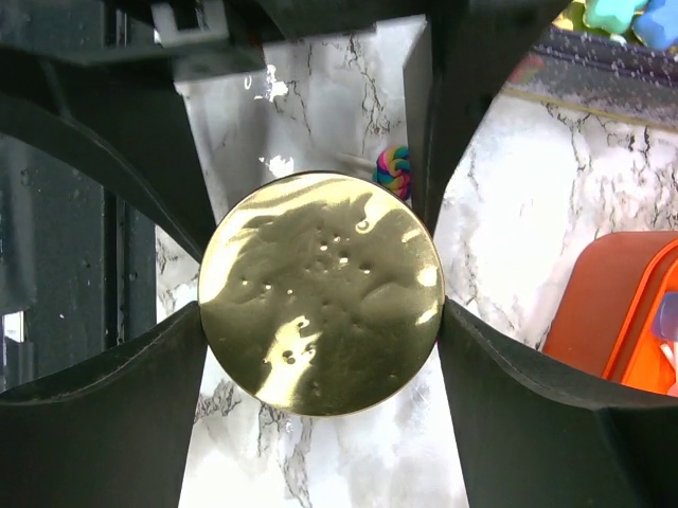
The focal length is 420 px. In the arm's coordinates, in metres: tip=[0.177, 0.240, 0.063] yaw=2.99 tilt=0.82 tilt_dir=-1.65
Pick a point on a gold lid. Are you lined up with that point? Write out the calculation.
Gold lid: at (321, 286)
Where the gripper would land, going straight down: (325, 311)
Offset right in the image ≈ 0.001 m
Offset up in the image ≈ 0.010 m
Image right, in the arm's axes = (cos(yaw), sin(yaw)) = (cos(2.99), sin(2.99)) = (-0.989, 0.151)
Image up, in the arm's axes = (-sin(yaw), cos(yaw)) = (-0.151, -0.989)
Move = offset right × image right + offset up × image up = 0.001 × (-0.989, 0.151) + 0.010 × (-0.151, -0.989) = (-0.002, -0.010) m
Goal = tip + move = (0.177, 0.240) + (-0.002, -0.010) = (0.175, 0.230) m
Length of the move = √((-0.002)² + (-0.010)²) = 0.010 m
Lined up (within 0.02 m)? 0.010 < 0.02, so yes
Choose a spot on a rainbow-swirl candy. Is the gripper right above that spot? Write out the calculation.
Rainbow-swirl candy: at (392, 175)
Where the gripper would land, going straight down: (325, 311)
Offset right in the image ≈ 0.027 m
Offset up in the image ≈ 0.055 m
Image right, in the arm's axes = (cos(yaw), sin(yaw)) = (cos(2.99), sin(2.99)) = (-0.989, 0.151)
Image up, in the arm's axes = (-sin(yaw), cos(yaw)) = (-0.151, -0.989)
Move = offset right × image right + offset up × image up = 0.027 × (-0.989, 0.151) + 0.055 × (-0.151, -0.989) = (-0.035, -0.050) m
Goal = tip + move = (0.177, 0.240) + (-0.035, -0.050) = (0.142, 0.190) m
Length of the move = √((-0.035)² + (-0.050)²) = 0.061 m
Lined up (within 0.02 m)? 0.061 ≥ 0.02, so no
